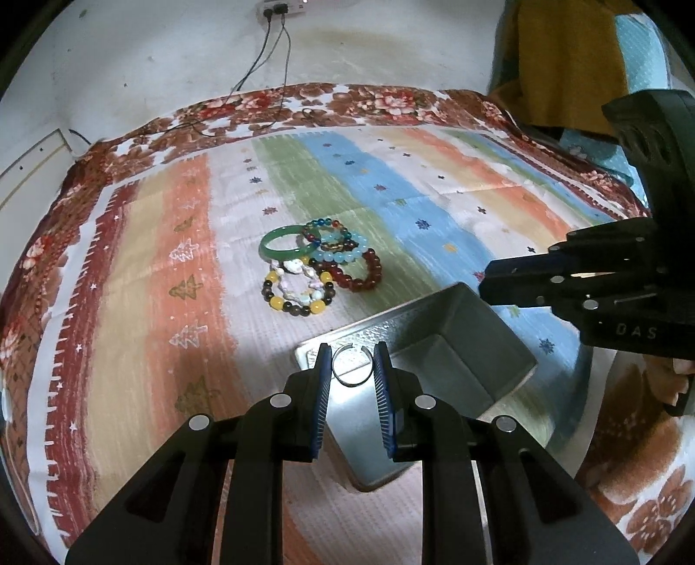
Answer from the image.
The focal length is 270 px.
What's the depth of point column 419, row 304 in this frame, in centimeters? 18.8 cm
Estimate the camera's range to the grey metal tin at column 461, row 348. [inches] 8.4 in
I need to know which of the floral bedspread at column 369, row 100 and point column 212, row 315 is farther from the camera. the floral bedspread at column 369, row 100
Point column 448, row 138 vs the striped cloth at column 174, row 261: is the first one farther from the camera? yes
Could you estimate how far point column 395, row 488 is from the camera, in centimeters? 14.7 cm
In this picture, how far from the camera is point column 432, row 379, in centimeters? 20.7 cm
